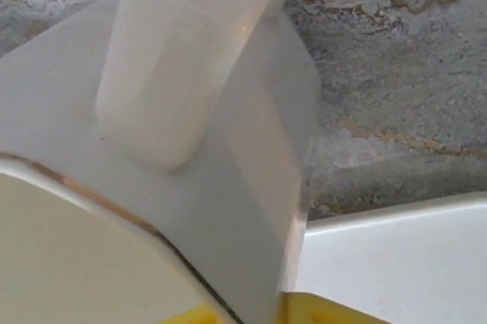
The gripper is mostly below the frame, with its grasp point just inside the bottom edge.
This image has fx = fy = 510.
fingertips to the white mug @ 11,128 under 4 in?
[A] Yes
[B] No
A
